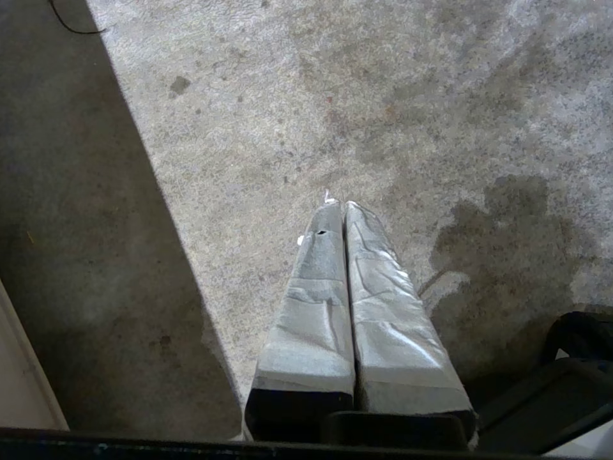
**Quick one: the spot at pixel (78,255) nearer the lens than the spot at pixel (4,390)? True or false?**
false

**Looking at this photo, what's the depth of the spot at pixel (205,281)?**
~52.7 cm

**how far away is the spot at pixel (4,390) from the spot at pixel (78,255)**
~20.6 cm

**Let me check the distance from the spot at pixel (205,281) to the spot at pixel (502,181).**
~38.8 cm

